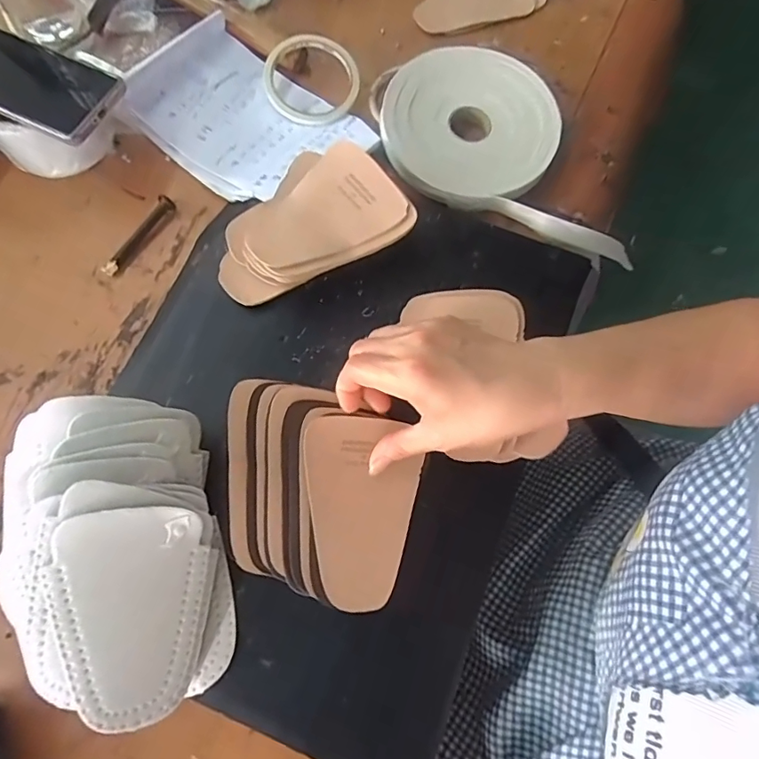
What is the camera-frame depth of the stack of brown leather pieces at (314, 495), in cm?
34.8
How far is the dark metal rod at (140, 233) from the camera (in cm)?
45.0
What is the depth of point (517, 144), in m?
0.450
